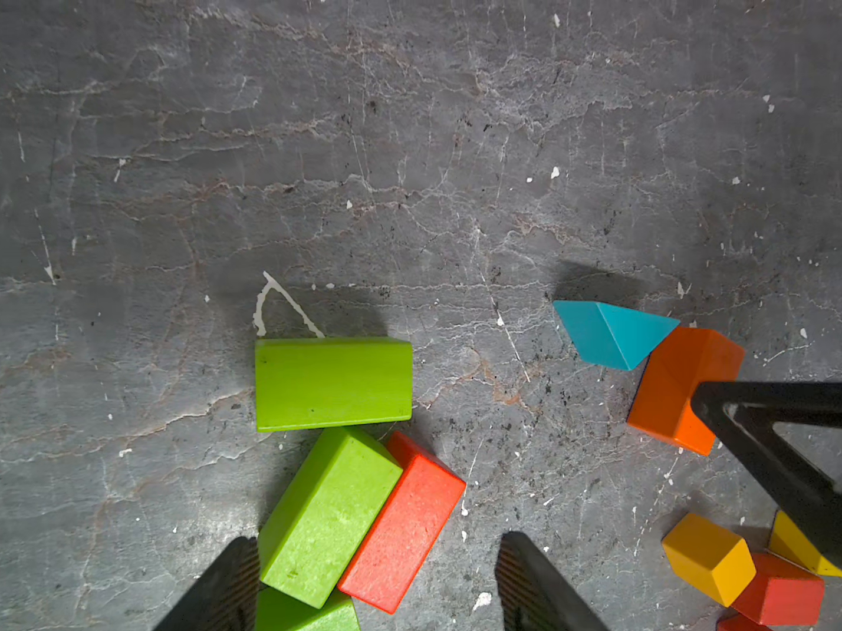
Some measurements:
> In order to align with the green bar near (329, 514), should the arm translate left or right?
left
> If we only count the gripper's forward direction, how far is the green bar near (329, 514) from the fingertips? Roughly is fine.
~5cm
